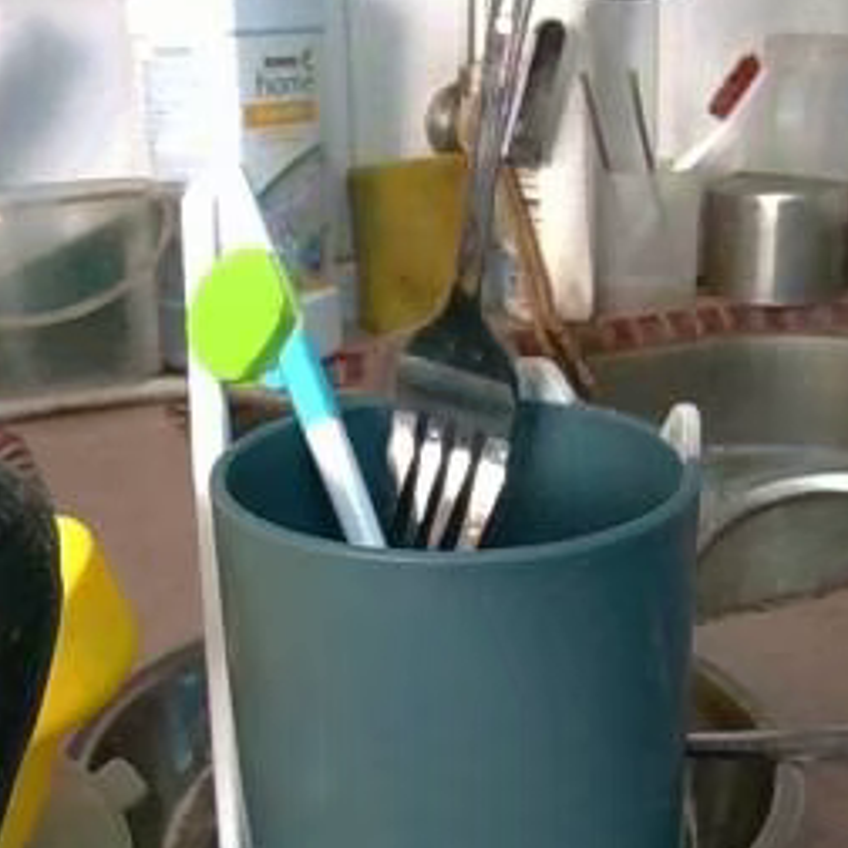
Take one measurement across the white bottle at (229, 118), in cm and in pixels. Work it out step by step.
Real span ≈ 8.4 cm
Opposite edges: (144, 125), (322, 112)
Apparent span = √((322 - 144)² + (125 - 112)²) = 178 px
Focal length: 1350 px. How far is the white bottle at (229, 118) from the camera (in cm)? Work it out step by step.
Depth = focal length · real span / apparent span = 1350 · 8.4 / 178 = 63.7 cm
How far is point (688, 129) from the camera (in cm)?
80.6
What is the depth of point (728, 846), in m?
0.251
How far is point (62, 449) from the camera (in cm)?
56.5
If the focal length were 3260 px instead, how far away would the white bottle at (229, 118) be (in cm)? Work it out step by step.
Depth = focal length · real span / apparent span = 3260 · 8.4 / 178 = 153.8 cm
